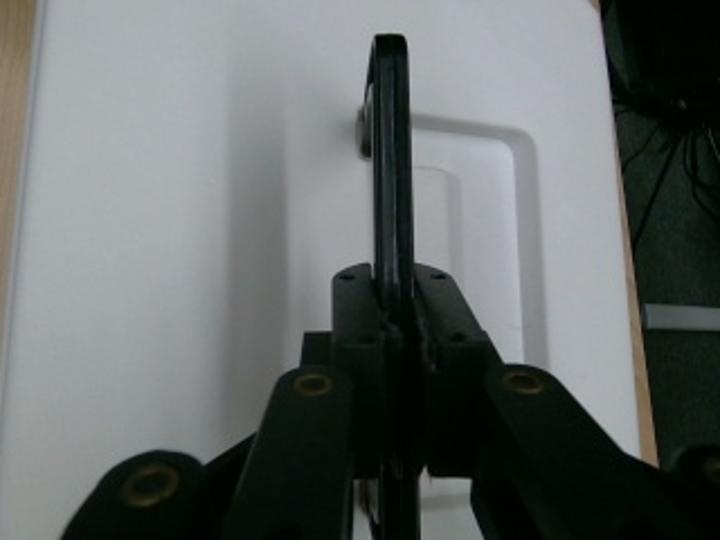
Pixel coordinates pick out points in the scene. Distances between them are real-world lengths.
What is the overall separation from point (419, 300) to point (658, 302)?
60.46 inches

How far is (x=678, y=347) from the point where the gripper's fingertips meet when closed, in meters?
1.590

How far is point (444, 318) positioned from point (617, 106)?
5.308 feet

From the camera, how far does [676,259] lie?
144.6cm

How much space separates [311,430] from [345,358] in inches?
0.68

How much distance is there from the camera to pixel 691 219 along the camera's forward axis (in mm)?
1500

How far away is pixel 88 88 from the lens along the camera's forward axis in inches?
6.57

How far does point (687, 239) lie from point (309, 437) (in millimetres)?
1730

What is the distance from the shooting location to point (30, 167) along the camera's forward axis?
15.7 centimetres

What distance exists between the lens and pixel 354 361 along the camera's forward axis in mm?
76

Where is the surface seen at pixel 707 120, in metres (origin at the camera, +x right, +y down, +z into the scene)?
(1.042, -0.449, 1.481)

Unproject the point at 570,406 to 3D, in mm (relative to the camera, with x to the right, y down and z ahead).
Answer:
(28, 18, 65)

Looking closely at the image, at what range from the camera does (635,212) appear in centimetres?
140.2

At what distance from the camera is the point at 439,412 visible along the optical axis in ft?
0.251

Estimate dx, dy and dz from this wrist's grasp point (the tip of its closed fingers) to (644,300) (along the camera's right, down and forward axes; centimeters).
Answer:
(78.1, 7.7, 125.4)

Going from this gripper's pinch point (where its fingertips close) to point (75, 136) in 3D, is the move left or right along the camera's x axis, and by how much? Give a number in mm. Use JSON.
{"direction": "left", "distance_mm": 103}

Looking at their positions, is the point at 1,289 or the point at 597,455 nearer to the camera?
the point at 597,455

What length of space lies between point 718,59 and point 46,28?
1513 mm

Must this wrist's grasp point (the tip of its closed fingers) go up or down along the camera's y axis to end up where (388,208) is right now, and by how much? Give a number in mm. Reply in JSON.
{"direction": "up", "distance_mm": 18}

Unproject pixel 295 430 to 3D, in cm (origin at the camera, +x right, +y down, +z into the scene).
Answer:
(-0.8, 2.0, 6.0)

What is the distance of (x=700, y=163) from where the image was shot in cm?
155.2

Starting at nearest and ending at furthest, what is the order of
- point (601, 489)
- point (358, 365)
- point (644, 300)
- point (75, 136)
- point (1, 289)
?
point (601, 489) → point (358, 365) → point (75, 136) → point (1, 289) → point (644, 300)

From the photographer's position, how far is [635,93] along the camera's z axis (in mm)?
1427

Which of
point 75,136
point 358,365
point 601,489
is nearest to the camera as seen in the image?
point 601,489

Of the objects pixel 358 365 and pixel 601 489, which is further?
pixel 358 365

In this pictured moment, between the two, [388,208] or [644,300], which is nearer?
[388,208]

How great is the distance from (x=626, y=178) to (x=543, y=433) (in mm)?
1560
